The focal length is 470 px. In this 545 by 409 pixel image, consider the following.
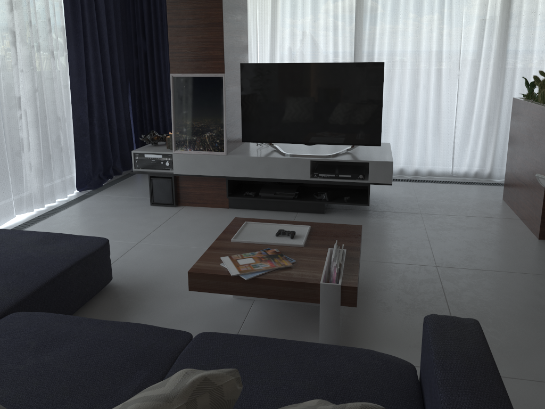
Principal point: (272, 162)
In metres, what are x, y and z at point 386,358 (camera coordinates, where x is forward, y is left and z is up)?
(1.65, -0.40, -0.69)

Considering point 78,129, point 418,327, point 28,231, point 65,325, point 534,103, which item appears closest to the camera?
point 65,325

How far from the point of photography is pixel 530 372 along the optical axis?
2.03 metres

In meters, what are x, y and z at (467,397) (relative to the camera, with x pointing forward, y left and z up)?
(1.17, -0.48, -0.58)

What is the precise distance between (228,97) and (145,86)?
75.9 inches

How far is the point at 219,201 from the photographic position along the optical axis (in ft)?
14.0

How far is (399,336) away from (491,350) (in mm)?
411

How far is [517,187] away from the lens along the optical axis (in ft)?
13.3

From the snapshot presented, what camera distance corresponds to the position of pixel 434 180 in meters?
5.15

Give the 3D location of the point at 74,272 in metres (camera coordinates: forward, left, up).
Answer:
(2.45, 1.03, -0.57)

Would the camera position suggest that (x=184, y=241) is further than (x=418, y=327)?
Yes

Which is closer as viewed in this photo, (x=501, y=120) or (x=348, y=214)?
(x=348, y=214)

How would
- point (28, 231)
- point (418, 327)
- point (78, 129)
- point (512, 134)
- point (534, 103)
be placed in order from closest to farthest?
point (418, 327), point (28, 231), point (534, 103), point (512, 134), point (78, 129)

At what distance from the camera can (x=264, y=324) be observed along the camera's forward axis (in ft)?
7.92

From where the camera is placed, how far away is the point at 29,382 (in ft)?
4.95

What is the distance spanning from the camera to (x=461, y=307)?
256 cm

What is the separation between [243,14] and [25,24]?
191 centimetres

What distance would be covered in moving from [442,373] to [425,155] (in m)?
4.20

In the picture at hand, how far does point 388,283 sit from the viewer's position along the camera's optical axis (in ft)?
9.33

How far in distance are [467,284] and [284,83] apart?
217 cm

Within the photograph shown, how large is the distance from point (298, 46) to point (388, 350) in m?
3.84

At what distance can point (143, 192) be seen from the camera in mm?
4810

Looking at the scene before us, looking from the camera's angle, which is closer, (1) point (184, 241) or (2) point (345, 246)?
(2) point (345, 246)
